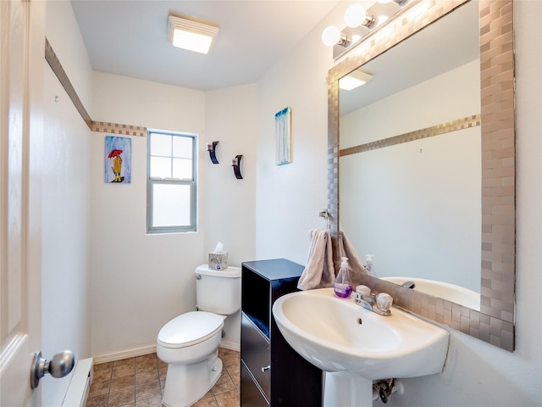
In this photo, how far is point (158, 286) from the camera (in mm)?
2395

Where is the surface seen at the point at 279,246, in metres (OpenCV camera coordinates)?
(0.06, 0.32, 1.97)

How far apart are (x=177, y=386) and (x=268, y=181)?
5.21 ft

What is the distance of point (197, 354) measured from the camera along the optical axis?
68.3 inches

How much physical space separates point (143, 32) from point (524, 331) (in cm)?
230

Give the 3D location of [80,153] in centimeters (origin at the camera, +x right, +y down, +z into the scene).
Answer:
(-130, -35, 179)

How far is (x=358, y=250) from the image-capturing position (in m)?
1.29

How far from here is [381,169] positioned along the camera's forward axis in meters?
1.19

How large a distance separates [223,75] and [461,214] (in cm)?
207

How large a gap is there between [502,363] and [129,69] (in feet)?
9.14

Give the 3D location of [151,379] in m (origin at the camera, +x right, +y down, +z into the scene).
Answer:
(-0.92, 1.35, 2.00)

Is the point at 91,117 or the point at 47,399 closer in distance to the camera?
the point at 47,399

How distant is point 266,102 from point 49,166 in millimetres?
1553

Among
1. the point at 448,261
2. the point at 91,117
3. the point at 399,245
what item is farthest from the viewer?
the point at 91,117

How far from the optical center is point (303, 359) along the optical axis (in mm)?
1399

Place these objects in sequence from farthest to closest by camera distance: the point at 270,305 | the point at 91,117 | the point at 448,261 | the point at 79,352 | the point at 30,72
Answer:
the point at 91,117 > the point at 79,352 > the point at 270,305 > the point at 448,261 > the point at 30,72

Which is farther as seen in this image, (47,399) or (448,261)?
(47,399)

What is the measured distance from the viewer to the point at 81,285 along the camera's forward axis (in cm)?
183

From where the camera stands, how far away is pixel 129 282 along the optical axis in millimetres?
2295

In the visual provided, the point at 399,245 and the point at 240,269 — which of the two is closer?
the point at 399,245

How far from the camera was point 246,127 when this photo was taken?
2393mm

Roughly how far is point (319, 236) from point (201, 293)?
142 centimetres

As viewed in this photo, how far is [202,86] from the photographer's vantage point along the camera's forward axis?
244cm
